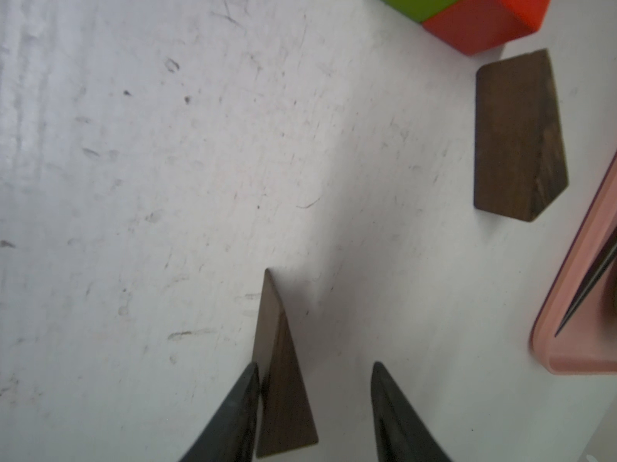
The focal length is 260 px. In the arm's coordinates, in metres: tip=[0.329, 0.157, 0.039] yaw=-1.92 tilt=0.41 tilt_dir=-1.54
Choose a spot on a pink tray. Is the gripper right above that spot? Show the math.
Pink tray: pixel (586, 350)
Where the gripper would land: (293, 324)
Offset right in the picture ≈ 0.264 m
Offset up in the picture ≈ -0.088 m
Picture right, in the arm's axes = (cos(yaw), sin(yaw)) = (cos(-1.92), sin(-1.92)) = (-0.342, -0.940)
Picture up, in the arm's axes = (-sin(yaw), cos(yaw)) = (0.940, -0.342)
Move = offset right · picture right + offset up · picture up = 0.264 · (-0.342, -0.940) + (-0.088) · (0.940, -0.342) = (-0.173, -0.218) m
Goal = tip + move = (0.329, 0.157) + (-0.173, -0.218) = (0.156, -0.061) m
Distance to move = √((-0.173)² + (-0.218)²) = 0.278 m
Lined up (within 0.02 m)? 0.278 ≥ 0.02, so no
